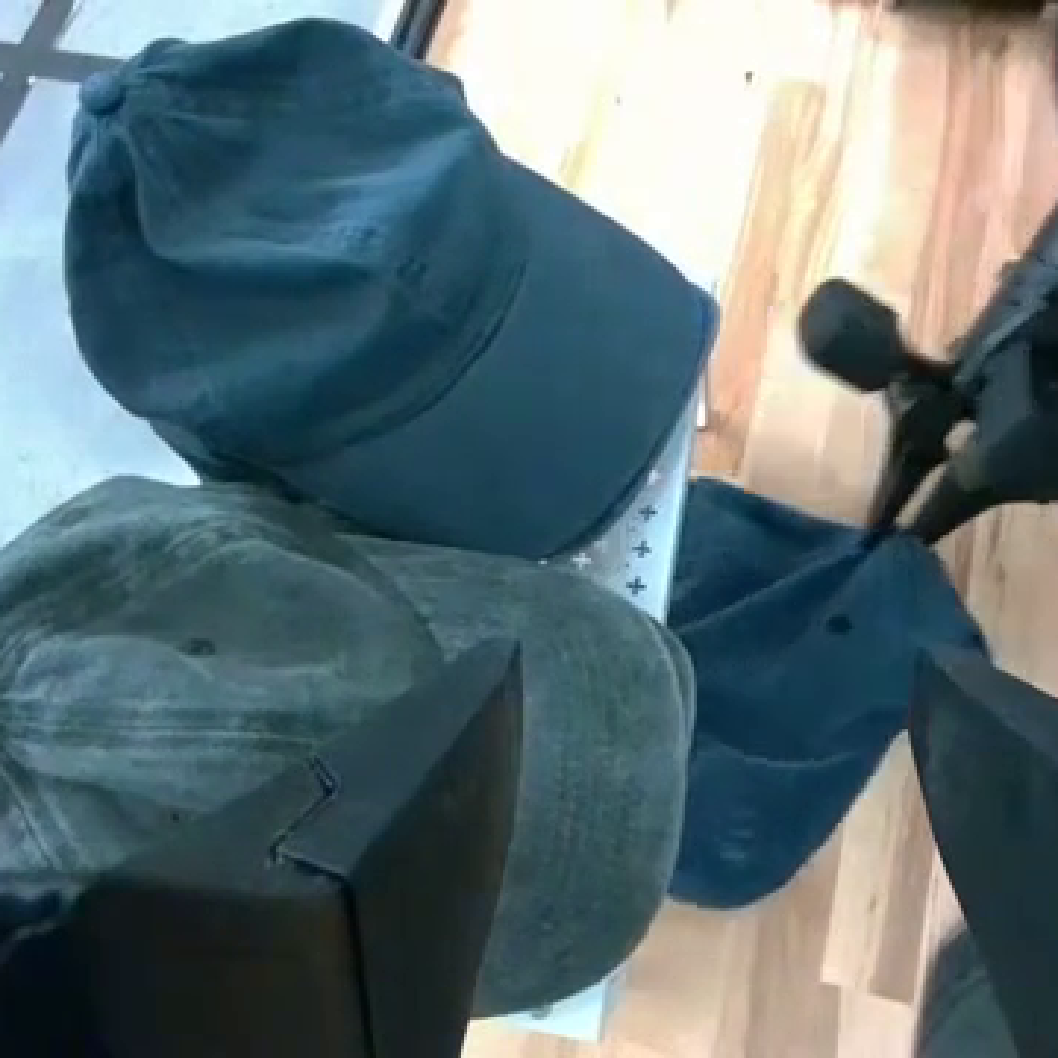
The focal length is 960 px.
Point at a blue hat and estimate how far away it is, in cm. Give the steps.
Position in the image: (812, 612)
Endpoints: (783, 883), (843, 526)
Size in pixels = sqrt((843 - 783)**2 + (883 - 526)**2) = 362 px
Real size ~ 18.1 cm
Distance from the camera = focal length * real size / size in pixels = 960 * 18.1 / 362 = 48.0 cm
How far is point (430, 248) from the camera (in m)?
0.32
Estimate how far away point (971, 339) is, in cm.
41.9
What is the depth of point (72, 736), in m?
0.27
